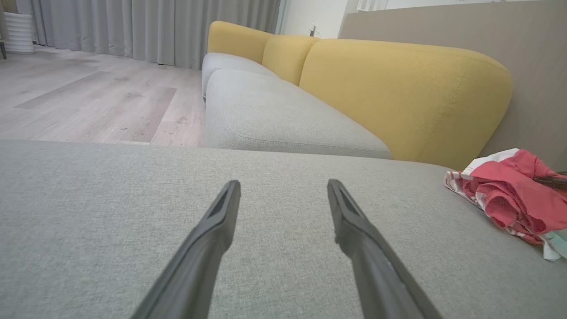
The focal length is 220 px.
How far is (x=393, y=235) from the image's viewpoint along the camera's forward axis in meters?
0.236

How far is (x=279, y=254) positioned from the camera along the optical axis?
18.2cm

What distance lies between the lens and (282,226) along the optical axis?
0.696 ft

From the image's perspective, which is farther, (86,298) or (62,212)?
(62,212)

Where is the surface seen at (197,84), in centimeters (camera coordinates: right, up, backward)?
(-91.5, 79.7, -236.1)

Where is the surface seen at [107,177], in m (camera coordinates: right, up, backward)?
(-0.186, -0.019, -0.228)

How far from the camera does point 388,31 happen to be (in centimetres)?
126.2

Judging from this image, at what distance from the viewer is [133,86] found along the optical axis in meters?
1.825

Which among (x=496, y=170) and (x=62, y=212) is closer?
(x=62, y=212)

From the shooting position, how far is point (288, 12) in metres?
2.811

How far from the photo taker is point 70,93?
54.84 inches

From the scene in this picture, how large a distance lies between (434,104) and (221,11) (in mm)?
3218

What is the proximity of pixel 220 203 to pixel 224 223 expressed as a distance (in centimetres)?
1.2

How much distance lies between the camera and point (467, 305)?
179mm

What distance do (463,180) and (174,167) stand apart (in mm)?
467

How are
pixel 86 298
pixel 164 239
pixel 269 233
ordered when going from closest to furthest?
pixel 86 298, pixel 164 239, pixel 269 233

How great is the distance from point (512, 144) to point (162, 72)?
9.842 ft

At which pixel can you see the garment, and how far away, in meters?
(513,195), 0.314 meters
